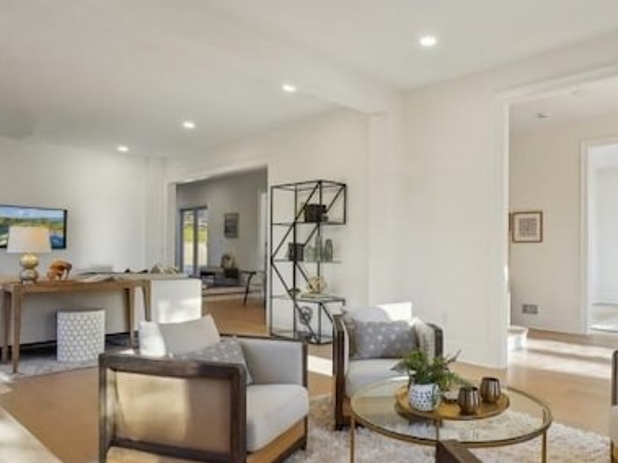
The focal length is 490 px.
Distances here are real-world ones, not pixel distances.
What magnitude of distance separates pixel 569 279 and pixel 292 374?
4.97 m

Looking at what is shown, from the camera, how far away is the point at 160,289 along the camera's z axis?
5.98 metres

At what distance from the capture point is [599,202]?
375 inches

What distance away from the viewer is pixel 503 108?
14.9ft

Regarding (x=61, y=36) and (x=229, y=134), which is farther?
(x=229, y=134)

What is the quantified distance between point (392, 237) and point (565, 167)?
9.55ft

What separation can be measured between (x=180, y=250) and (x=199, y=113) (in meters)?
7.66

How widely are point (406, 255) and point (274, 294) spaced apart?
2.67 meters

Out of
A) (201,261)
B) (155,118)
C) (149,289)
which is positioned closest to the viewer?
(149,289)

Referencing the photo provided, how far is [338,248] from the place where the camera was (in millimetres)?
6228

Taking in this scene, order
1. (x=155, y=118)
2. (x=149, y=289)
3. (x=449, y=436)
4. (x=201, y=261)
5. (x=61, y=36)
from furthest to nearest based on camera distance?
(x=201, y=261) → (x=155, y=118) → (x=149, y=289) → (x=61, y=36) → (x=449, y=436)

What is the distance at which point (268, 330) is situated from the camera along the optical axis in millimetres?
6976

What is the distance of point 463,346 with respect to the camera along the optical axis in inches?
187

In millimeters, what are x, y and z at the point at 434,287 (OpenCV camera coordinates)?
(1365, 607, 5071)

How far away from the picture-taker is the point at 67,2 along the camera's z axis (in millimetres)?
3285

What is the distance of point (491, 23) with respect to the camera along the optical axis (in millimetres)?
3682

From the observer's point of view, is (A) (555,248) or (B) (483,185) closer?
(B) (483,185)

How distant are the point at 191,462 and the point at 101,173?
833 centimetres

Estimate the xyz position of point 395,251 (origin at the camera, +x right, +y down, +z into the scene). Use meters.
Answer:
(1.00, 0.23, 5.41)

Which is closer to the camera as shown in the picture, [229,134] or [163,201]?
[229,134]

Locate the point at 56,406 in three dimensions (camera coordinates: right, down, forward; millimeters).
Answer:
(-1765, 1258, 3799)

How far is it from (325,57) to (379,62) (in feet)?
1.71

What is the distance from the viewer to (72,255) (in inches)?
369
